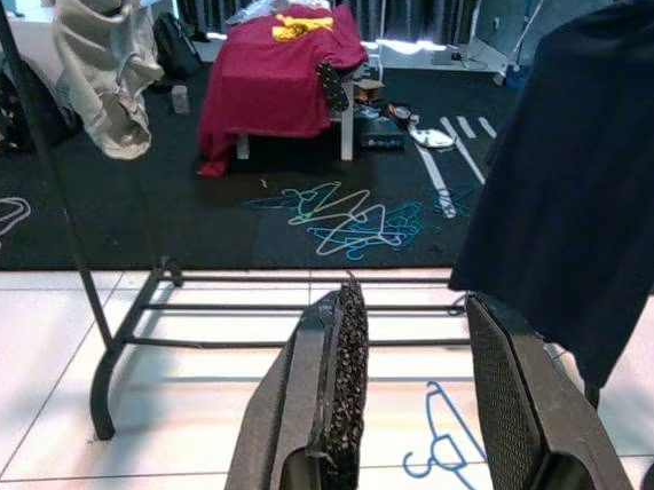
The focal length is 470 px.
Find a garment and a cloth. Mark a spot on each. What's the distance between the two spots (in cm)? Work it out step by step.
Garment: at (103, 34), depth ≈ 59.1 cm
Cloth: at (609, 137), depth ≈ 68.1 cm
Gap in the image plane ≈ 69.6 cm
Depth gap = 68.1 - 59.1 = 9.0 cm
Total distance = √(gap in the image plane² + depth gap²) = √(69.6² + 9.0²) = 70.2 cm
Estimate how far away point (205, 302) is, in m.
1.202
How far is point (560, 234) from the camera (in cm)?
78.3
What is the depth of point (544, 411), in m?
0.073
